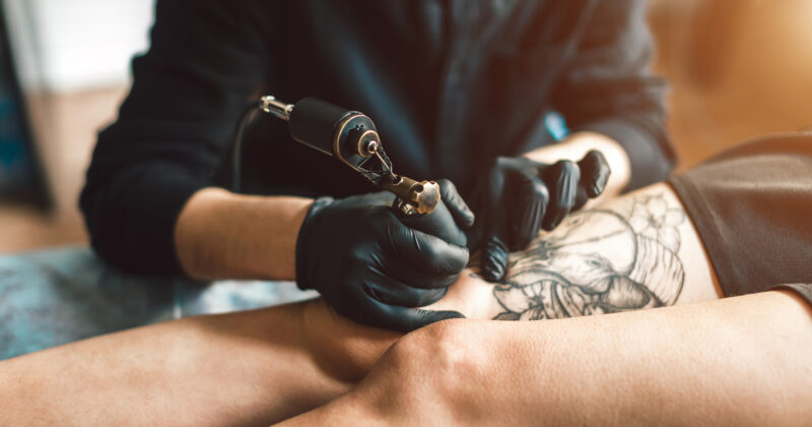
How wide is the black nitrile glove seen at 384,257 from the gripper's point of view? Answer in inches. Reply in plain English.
I'd say 4.1 in.
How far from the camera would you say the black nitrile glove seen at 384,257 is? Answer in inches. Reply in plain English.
16.4 in.
